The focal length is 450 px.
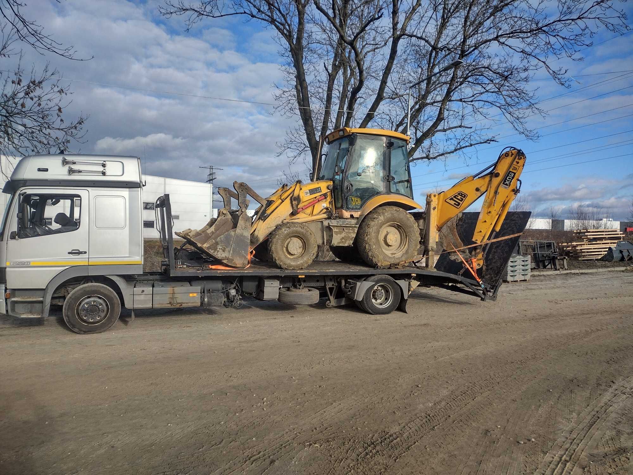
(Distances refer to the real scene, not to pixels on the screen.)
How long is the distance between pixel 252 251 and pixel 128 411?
4.73 meters

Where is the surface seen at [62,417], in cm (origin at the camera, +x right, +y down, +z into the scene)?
(-243, 173, 433)

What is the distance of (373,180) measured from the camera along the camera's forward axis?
9570 mm

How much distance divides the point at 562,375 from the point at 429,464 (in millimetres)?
3074

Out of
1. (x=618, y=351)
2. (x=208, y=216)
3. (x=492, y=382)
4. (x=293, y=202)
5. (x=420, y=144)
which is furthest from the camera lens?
(x=208, y=216)

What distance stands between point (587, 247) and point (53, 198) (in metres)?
26.0

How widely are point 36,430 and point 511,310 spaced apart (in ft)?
30.1

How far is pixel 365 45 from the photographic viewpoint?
15.8 meters

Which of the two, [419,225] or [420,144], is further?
[420,144]

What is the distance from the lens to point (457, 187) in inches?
401

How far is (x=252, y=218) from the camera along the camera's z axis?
8625mm

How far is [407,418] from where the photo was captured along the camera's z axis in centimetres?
442

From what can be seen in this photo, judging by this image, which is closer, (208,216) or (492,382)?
(492,382)

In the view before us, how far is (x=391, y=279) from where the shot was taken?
944cm

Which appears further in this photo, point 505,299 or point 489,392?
point 505,299

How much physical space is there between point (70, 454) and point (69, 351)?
322cm

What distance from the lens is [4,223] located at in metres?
7.02

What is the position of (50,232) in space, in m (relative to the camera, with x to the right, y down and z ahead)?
(-4.20, -0.07, 7.13)

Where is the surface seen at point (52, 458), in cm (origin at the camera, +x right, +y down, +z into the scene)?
(-211, 175, 359)

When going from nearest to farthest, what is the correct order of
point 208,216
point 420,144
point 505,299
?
point 505,299 < point 420,144 < point 208,216

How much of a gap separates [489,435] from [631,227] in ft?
166

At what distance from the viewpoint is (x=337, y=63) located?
51.6 feet

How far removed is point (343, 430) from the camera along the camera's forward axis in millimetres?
4133
